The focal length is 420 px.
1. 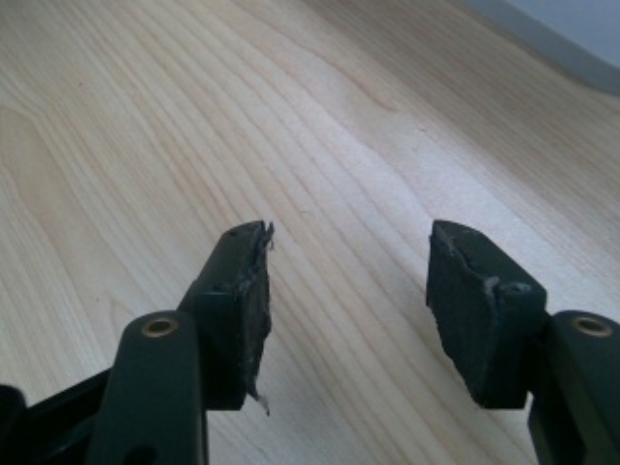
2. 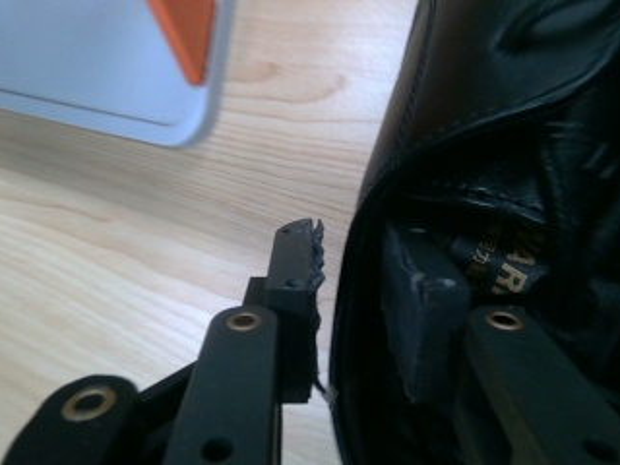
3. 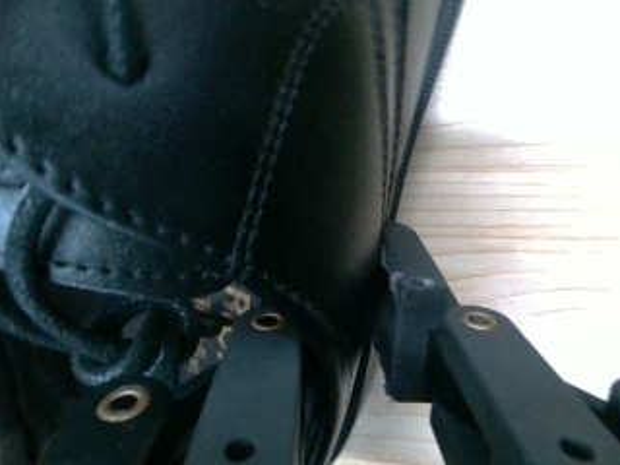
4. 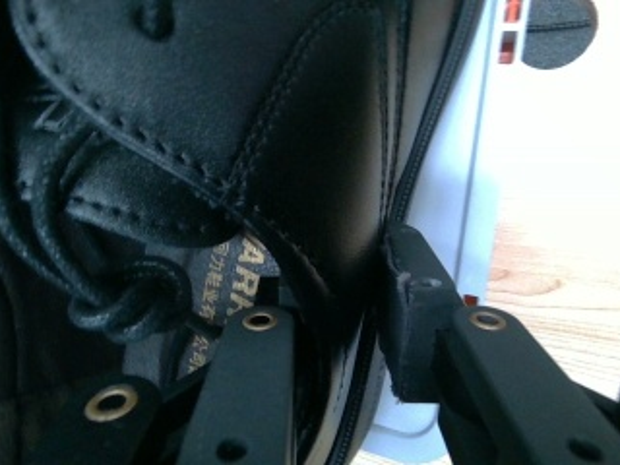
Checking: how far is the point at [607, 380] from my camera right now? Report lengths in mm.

279

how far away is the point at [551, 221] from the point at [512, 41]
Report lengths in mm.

182

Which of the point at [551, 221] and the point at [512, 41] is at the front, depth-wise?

point at [512, 41]

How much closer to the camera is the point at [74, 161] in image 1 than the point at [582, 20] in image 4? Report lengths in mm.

69

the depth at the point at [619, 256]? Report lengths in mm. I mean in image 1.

123

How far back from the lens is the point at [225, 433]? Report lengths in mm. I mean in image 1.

139

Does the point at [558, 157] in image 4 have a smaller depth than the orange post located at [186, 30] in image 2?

no

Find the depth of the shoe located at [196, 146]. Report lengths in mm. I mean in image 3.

55

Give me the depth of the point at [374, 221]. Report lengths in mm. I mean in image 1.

145

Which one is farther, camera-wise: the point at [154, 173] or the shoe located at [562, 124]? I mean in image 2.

point at [154, 173]

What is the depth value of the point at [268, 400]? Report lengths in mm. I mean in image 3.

58

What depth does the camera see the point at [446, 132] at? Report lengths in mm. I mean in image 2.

76

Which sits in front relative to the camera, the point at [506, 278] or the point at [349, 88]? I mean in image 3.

point at [349, 88]

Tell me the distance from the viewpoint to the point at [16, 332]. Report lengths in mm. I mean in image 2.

281

